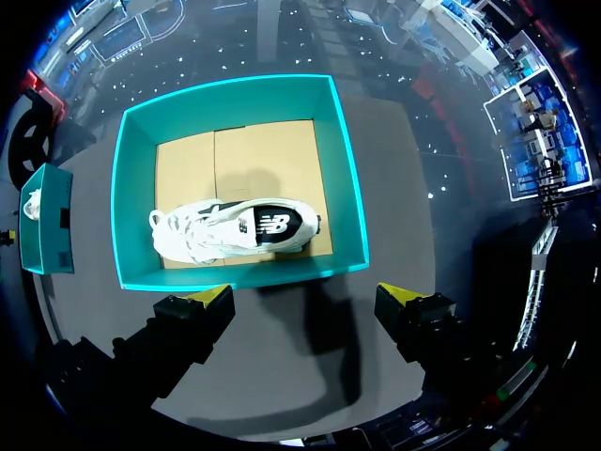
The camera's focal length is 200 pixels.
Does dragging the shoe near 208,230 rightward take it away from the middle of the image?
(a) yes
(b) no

b

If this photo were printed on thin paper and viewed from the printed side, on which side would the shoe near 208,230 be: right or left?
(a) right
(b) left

b

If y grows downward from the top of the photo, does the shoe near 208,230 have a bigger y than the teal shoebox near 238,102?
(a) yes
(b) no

a

